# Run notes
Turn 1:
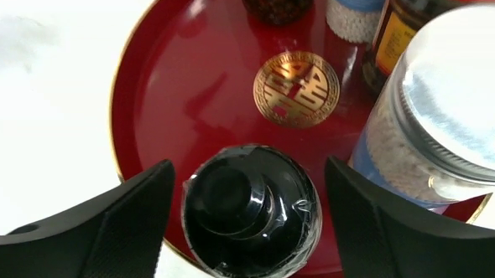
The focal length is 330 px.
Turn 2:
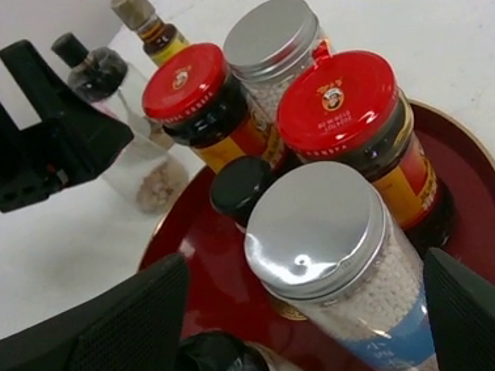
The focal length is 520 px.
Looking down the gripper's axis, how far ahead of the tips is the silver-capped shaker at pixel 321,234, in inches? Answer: 1.3
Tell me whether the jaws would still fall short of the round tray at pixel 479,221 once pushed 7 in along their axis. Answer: No
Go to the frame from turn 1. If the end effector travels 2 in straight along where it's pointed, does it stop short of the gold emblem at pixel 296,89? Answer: Yes
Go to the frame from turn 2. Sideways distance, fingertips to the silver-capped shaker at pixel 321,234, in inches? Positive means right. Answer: 0.2
